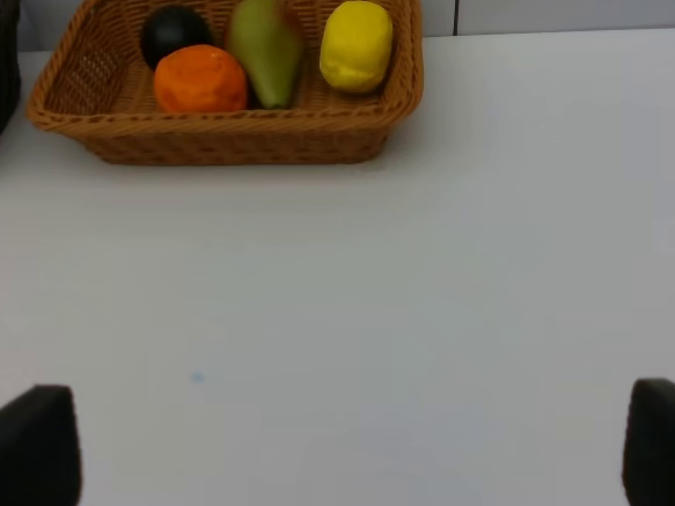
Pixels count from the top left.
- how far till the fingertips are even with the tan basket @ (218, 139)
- 16.1 in
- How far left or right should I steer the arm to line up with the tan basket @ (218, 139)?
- 3.5 in to the left
